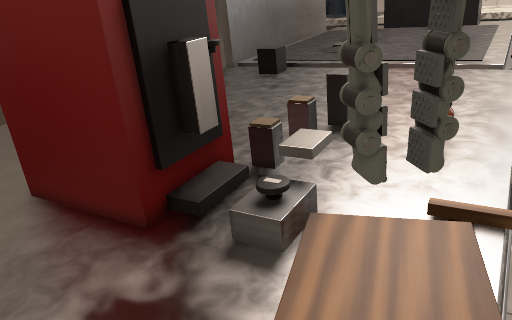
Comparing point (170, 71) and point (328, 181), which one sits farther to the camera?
point (328, 181)

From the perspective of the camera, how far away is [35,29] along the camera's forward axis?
73.5cm

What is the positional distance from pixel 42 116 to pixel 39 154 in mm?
101

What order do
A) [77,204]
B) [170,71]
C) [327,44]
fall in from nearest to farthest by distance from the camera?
1. [170,71]
2. [77,204]
3. [327,44]

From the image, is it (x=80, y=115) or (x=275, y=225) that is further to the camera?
(x=80, y=115)

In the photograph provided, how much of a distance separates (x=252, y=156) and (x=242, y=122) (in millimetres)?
358

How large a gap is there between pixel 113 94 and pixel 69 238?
29.1 cm

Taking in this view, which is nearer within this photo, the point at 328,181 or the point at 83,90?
the point at 83,90

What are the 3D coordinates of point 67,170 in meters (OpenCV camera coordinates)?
(-0.381, 0.021, 0.854)

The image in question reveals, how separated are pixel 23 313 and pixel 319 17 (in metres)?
2.911

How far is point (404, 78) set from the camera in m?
1.669

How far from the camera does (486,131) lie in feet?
3.518

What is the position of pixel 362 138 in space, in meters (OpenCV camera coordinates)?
(0.060, -0.012, 0.237)

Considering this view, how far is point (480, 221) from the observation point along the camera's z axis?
0.695m

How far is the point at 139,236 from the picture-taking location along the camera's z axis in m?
0.766

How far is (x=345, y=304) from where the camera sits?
53.1 cm

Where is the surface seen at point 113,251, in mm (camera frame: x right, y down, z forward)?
(-246, 158, 729)

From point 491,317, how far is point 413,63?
1511 millimetres

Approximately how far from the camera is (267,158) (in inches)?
38.63

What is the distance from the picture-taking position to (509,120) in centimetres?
112.9

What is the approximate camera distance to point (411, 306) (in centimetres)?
51.7

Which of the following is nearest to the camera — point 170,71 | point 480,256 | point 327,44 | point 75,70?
point 480,256

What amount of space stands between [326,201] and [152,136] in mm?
350
